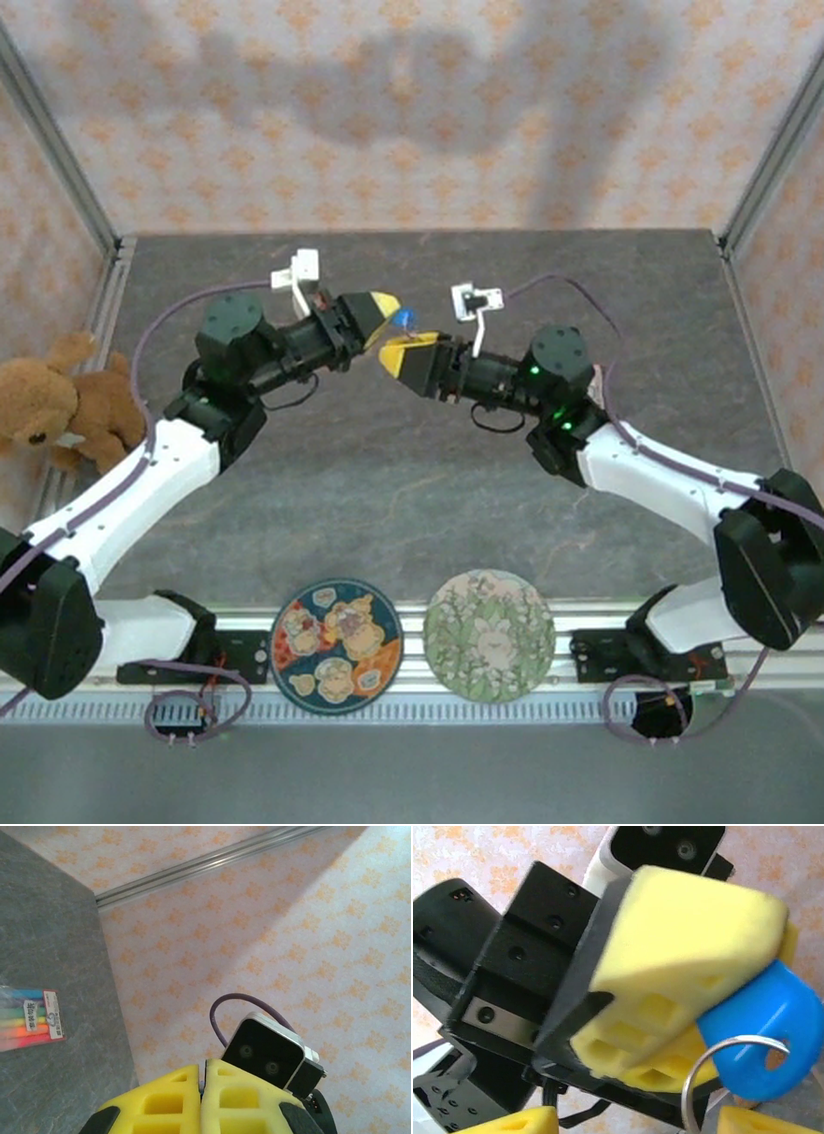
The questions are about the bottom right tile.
Comparing the surface at (704, 1123) with the surface at (720, 927), the nearer to the camera is the surface at (720, 927).
Out of the surface at (491, 1031) and the surface at (741, 1058), the one further from the camera is the surface at (491, 1031).
The surface at (756, 933) sits 6.7 cm from the camera.
The camera depth at the surface at (752, 989) is 6.8 cm.
In camera coordinates, the surface at (450, 1006) has a depth of 20.9 cm.
The estimated distance from the surface at (756, 933) to the surface at (450, 1006) is 18.7 cm.
In the real scene, the surface at (752, 989) and the surface at (704, 1123) are separated by 60.9 cm, point to point.
